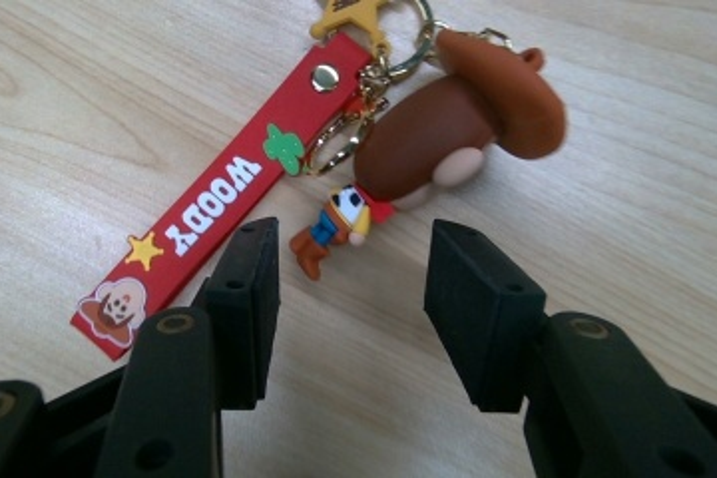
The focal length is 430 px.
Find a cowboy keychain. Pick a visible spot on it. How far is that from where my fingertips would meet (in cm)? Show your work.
Where the fingertips would meet: at (352, 264), depth ≈ 11.2 cm
Cowboy keychain: at (331, 88), depth ≈ 11.9 cm
Forward = object depth - fingertip depth = 11.9 - 11.2 = 0.7 cm
Right of the fingertips ≈ -0.5 cm
Down from the fingertips ≈ -4.8 cm
Total distance = √(forward² + right² + down²) = √(0.7² + (-0.5)² + (-4.8)²) = 4.9 cm
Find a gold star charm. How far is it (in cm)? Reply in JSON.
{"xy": [146, 251], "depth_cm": 11.6}
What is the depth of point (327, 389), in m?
0.127
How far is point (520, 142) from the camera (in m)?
0.099
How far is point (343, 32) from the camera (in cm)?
11.8
